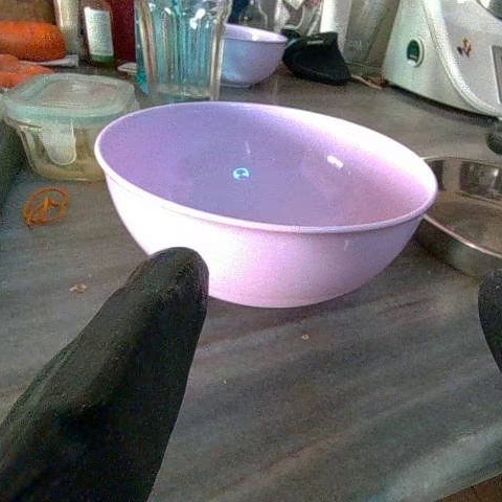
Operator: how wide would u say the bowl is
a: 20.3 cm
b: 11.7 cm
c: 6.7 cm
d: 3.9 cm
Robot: b
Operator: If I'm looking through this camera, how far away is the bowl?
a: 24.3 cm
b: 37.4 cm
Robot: a
